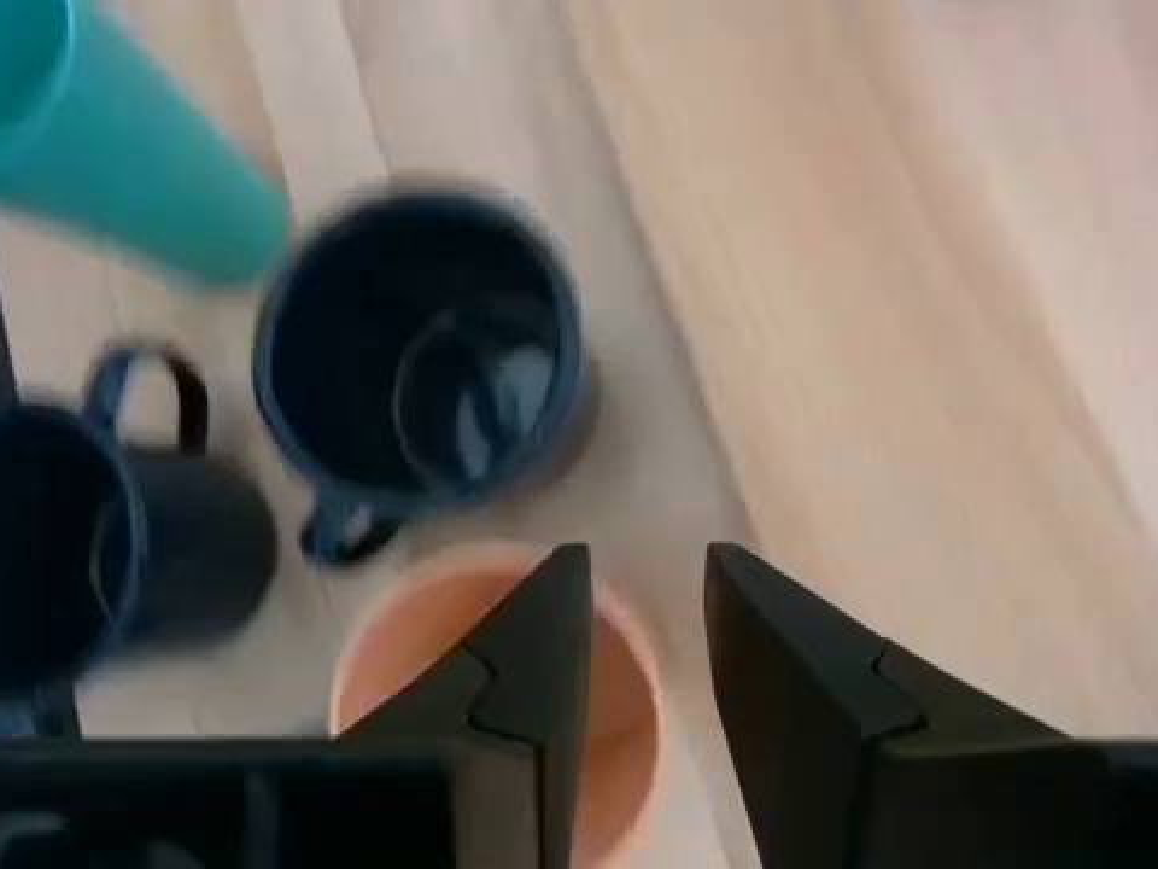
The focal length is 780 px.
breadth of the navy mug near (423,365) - 9.9 cm
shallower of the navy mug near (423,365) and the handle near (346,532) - the handle
